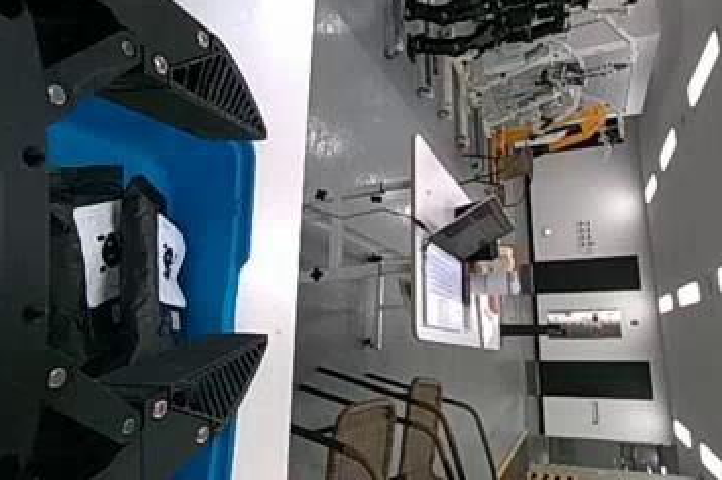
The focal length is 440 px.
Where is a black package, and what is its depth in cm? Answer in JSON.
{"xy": [86, 190], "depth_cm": 29.1}
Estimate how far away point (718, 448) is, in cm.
571.2
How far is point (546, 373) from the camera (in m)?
8.49
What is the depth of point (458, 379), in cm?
414.0
